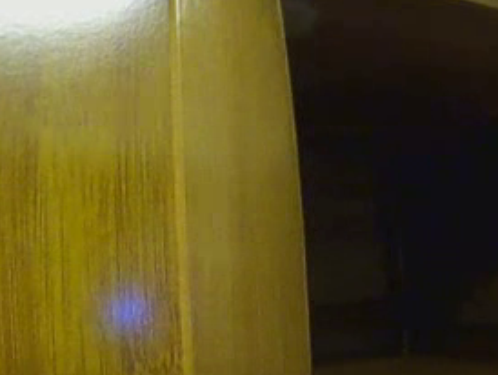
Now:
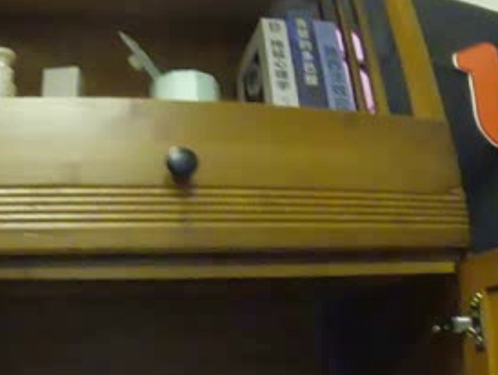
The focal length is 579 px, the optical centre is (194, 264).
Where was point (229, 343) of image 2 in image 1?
hidden
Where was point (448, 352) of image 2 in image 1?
out of view
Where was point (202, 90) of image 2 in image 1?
out of view
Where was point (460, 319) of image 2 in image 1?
out of view
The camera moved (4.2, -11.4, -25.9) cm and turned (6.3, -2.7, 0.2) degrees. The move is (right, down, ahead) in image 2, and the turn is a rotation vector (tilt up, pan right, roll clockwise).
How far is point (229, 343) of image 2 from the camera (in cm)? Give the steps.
Same point in image 1: hidden, so can't triangulate
Depth ≈ 76.7 cm
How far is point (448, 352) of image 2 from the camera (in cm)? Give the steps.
Same point in image 1: out of view, so can't triangulate
Depth ≈ 51.9 cm
